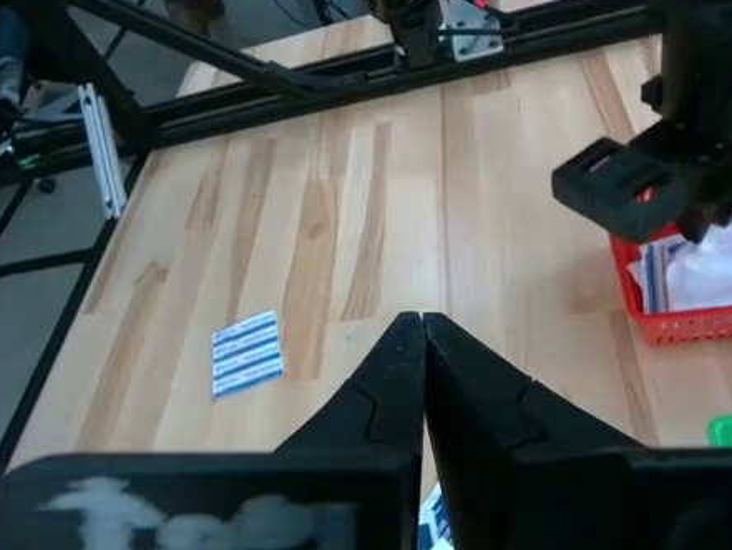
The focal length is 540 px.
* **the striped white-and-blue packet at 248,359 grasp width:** 5.9 cm
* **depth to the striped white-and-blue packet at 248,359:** 43.8 cm
